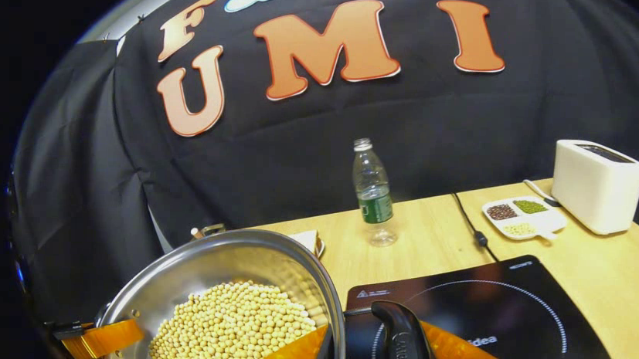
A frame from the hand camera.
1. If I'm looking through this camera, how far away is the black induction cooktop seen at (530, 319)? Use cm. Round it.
15 cm
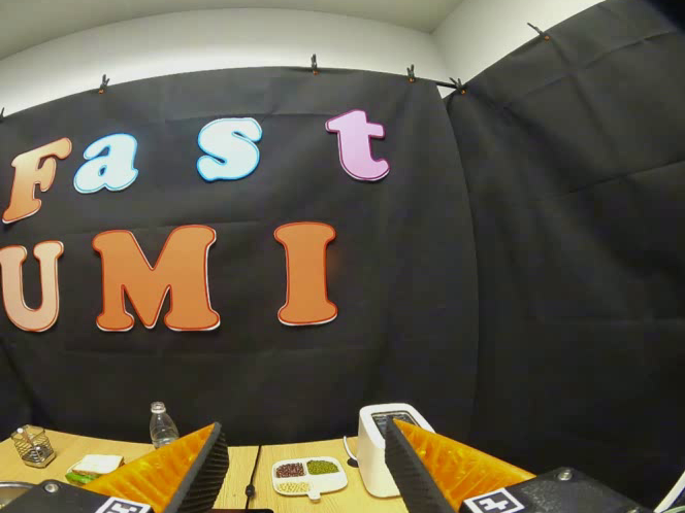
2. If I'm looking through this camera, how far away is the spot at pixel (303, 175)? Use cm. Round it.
97 cm
